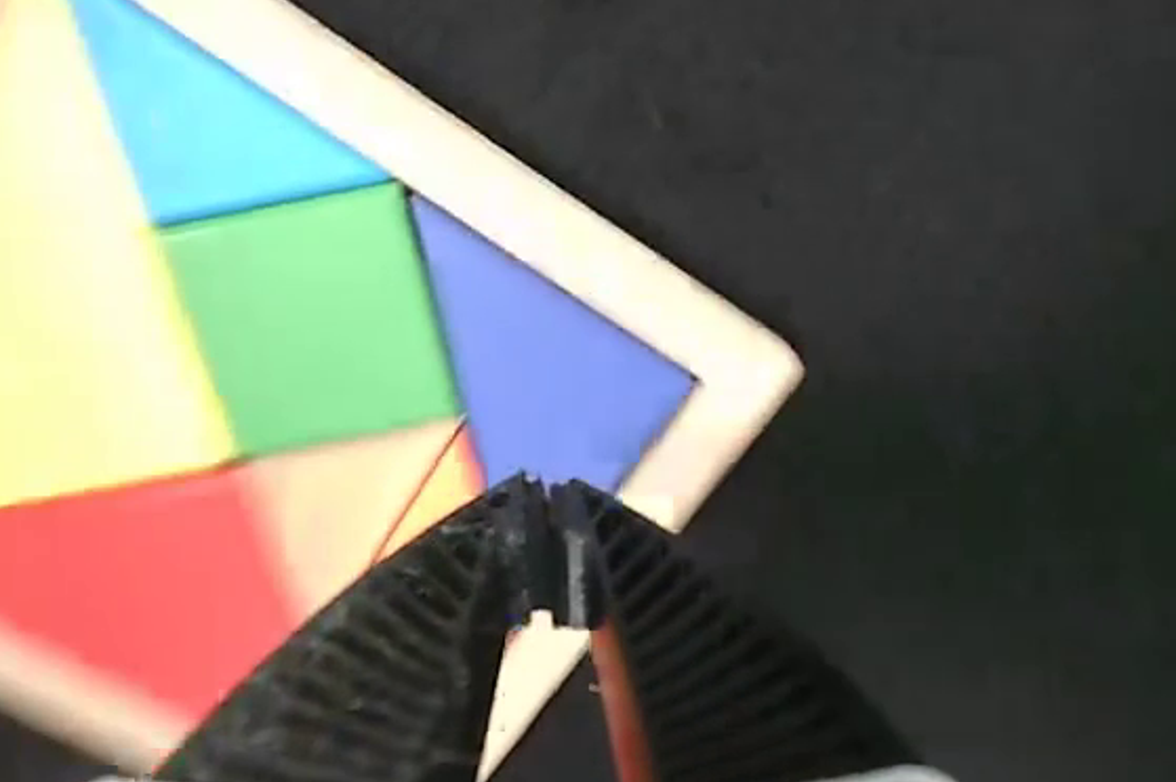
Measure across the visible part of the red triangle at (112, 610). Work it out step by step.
Real size ≈ 4.5 cm
Edges: (13, 628), (274, 582)
Size in pixels = √((274 − 13)² + (628 − 582)²) = 265 px
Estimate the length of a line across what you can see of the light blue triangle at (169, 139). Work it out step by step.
Real size ≈ 2.1 cm
Edges: (139, 185), (220, 64)
Size in pixels = √((220 − 139)² + (185 − 64)²) = 146 px
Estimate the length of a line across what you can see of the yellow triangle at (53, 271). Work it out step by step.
Real size ≈ 7.0 cm
Edges: (6, 13), (92, 486)
Size in pixels = √((92 − 6)² + (486 − 13)²) = 481 px
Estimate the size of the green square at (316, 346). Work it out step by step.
Real size ≈ 3.6 cm
Edges: (281, 207), (340, 438)
Size in pixels = √((340 − 281)² + (438 − 207)²) = 238 px
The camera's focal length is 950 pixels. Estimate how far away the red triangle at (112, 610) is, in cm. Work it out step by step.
Distance = focal length × real size ÷ size in pixels = 950 × 4.5 ÷ 265 = 16.1 cm
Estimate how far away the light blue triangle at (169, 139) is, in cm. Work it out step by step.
Distance = focal length × real size ÷ size in pixels = 950 × 2.1 ÷ 146 = 13.7 cm
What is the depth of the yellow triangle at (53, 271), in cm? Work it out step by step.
Distance = focal length × real size ÷ size in pixels = 950 × 7.0 ÷ 481 = 13.8 cm
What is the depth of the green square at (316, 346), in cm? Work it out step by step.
Distance = focal length × real size ÷ size in pixels = 950 × 3.6 ÷ 238 = 14.4 cm
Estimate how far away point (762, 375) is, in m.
0.150
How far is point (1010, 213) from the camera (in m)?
0.145
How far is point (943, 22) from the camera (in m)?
0.137
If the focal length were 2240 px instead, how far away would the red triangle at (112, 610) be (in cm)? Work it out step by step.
Distance = focal length × real size ÷ size in pixels = 2240 × 4.5 ÷ 265 = 38.0 cm
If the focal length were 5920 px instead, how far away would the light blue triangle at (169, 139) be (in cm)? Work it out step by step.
Distance = focal length × real size ÷ size in pixels = 5920 × 2.1 ÷ 146 = 85.2 cm
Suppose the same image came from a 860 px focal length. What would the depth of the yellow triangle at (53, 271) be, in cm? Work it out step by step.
Distance = focal length × real size ÷ size in pixels = 860 × 7.0 ÷ 481 = 12.5 cm
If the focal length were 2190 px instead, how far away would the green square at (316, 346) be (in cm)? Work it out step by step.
Distance = focal length × real size ÷ size in pixels = 2190 × 3.6 ÷ 238 = 33.1 cm
